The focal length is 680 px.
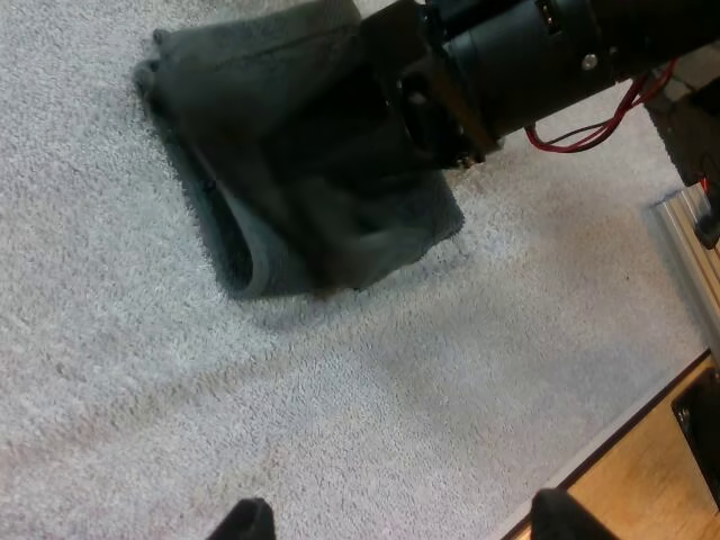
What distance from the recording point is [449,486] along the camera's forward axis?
0.348 meters

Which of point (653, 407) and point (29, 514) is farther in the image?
point (653, 407)

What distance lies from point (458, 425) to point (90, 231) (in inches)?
8.04

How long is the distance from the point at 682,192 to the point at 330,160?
36.9 centimetres

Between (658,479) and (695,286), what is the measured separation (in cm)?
16.1

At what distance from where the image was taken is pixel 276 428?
30.2 centimetres

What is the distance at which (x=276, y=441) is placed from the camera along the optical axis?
30.0cm

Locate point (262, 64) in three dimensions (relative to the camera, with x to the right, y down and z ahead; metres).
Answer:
(-0.046, -0.090, 0.284)

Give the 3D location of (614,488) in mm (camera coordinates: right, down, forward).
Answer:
(145, 125, 417)

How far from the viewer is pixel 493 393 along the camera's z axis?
0.385m

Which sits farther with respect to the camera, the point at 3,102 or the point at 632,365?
the point at 632,365

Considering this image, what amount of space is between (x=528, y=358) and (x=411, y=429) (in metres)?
0.103

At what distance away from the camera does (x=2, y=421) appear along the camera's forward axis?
242 mm

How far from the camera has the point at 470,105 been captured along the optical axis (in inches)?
9.63

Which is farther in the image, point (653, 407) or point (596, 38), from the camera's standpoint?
point (653, 407)

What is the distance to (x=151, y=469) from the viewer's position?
26.6cm

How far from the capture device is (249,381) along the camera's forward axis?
30.0cm

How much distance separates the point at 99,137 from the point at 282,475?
164 millimetres

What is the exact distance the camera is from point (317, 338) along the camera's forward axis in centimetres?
32.8

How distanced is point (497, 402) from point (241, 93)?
216mm

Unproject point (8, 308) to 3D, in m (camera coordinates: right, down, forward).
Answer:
(-0.134, 0.010, 0.253)
